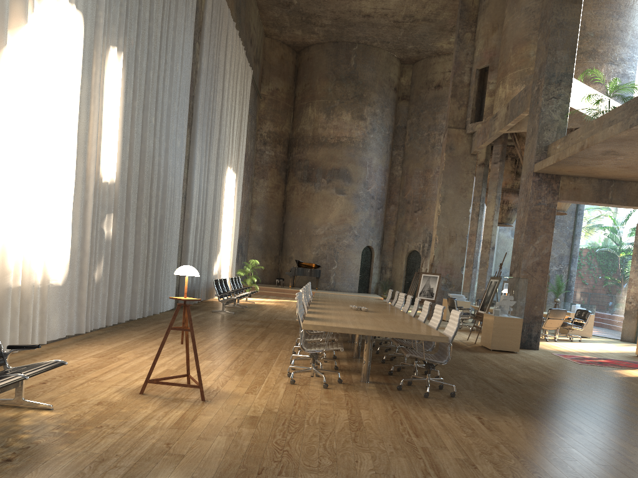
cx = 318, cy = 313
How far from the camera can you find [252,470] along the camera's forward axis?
144 inches

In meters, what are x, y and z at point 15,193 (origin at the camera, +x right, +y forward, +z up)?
(-3.33, 6.01, 1.32)

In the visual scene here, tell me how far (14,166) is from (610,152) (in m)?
9.26

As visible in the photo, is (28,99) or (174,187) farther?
(174,187)

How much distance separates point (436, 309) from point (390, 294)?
198 inches

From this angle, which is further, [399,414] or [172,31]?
[172,31]

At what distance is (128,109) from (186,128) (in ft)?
12.6

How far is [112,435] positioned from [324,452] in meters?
1.58

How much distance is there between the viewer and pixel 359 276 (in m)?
25.9

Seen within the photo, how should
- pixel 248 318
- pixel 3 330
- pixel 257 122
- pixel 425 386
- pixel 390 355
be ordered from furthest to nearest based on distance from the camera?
pixel 257 122, pixel 248 318, pixel 390 355, pixel 425 386, pixel 3 330

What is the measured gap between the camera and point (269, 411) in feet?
16.9

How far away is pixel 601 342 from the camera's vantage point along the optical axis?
15.5 metres

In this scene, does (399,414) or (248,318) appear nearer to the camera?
(399,414)

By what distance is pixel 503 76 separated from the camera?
16.0m

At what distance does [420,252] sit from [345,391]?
66.9ft

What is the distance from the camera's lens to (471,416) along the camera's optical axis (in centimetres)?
564

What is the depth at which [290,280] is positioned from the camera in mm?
23846

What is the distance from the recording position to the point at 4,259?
6008 mm

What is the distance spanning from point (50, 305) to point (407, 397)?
4.74 m

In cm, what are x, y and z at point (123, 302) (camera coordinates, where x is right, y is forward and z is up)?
(-345, 966, 19)

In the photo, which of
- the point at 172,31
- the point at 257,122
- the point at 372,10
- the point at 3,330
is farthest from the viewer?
the point at 257,122

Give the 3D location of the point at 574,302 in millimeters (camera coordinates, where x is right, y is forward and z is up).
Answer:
(15855, 33943, 670)

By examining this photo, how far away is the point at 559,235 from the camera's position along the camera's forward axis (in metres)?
18.3
